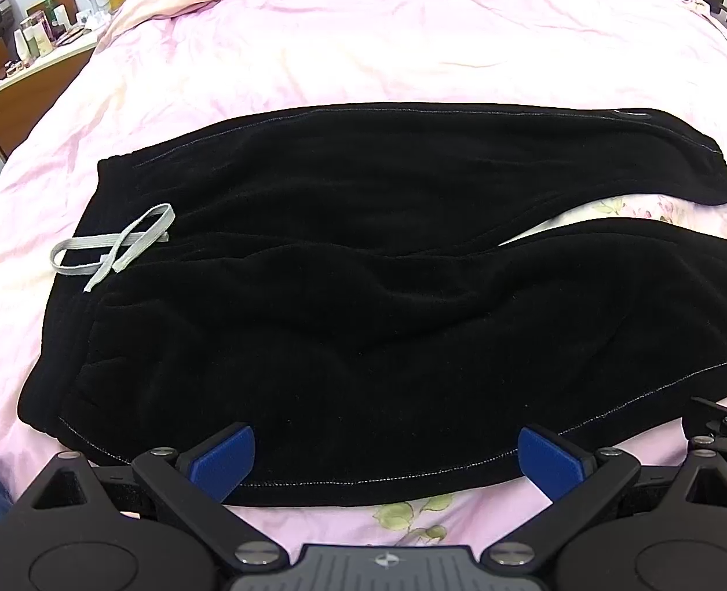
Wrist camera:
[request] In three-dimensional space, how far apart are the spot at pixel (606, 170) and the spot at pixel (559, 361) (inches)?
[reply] Around 10.4 inches, point to point.
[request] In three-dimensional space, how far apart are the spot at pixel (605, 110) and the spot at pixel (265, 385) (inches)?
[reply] Around 22.3 inches, point to point.
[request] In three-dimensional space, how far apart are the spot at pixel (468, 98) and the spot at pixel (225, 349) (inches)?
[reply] Around 18.5 inches, point to point.
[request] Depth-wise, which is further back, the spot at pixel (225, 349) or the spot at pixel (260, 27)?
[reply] The spot at pixel (260, 27) is further away.
